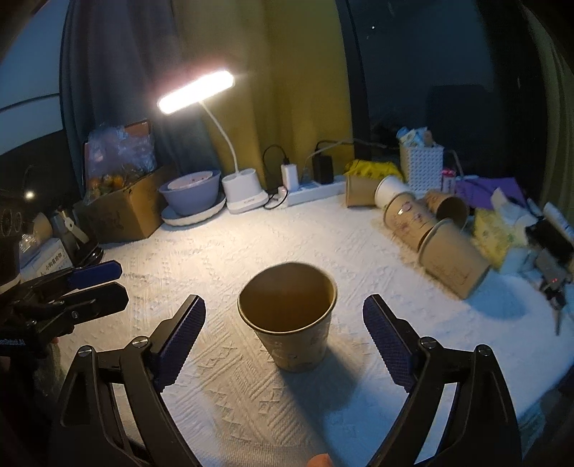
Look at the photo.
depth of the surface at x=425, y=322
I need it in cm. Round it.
19 cm

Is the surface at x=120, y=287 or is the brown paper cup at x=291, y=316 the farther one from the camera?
the brown paper cup at x=291, y=316

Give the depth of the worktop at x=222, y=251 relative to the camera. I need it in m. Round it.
0.38 m

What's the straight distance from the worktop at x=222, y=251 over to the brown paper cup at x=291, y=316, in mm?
217 mm

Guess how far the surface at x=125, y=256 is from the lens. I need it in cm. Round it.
40 cm

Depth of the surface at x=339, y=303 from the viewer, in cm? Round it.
24 cm

